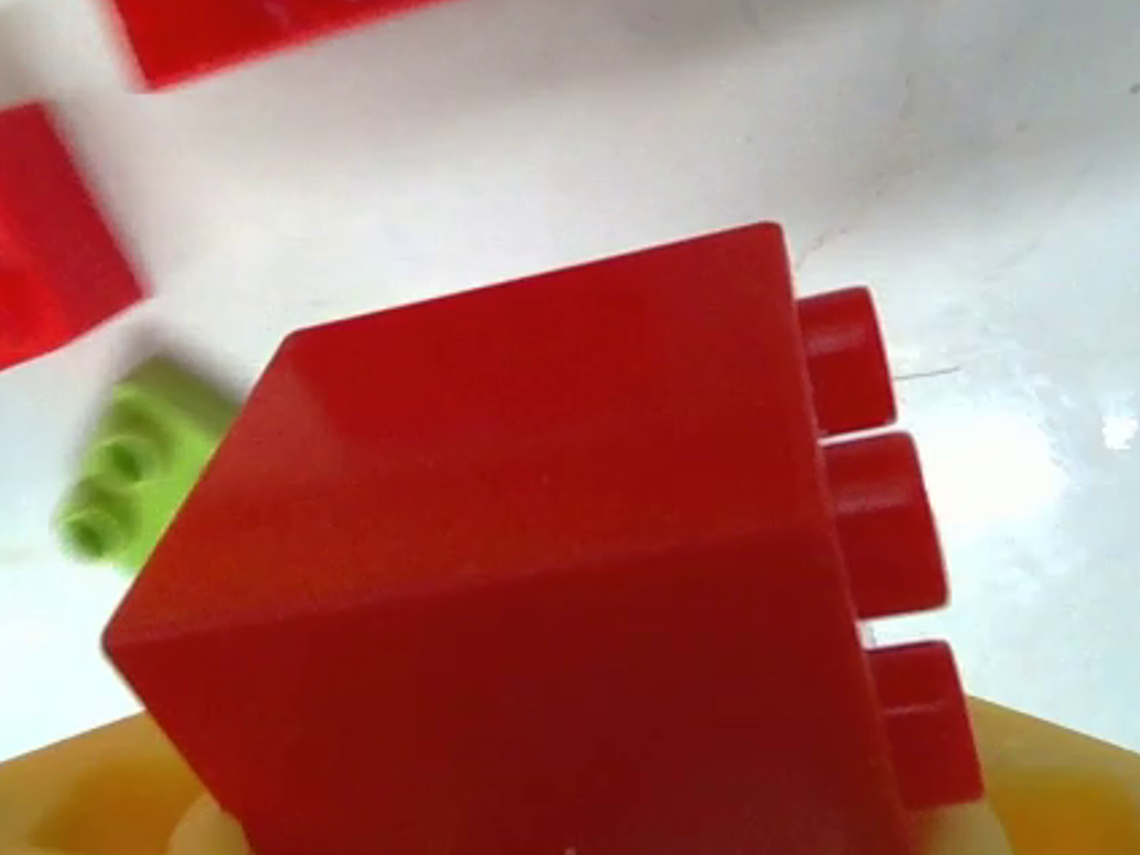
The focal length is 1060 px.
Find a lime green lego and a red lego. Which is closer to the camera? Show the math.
Lime green lego: pixel (165, 423), depth: about 15.4 cm
Red lego: pixel (487, 625), depth: about 5.5 cm
Depths: 5.5 < 15.4
Closer to the camera: red lego
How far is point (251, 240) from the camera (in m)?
0.150
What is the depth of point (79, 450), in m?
0.170
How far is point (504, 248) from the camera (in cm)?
14.3
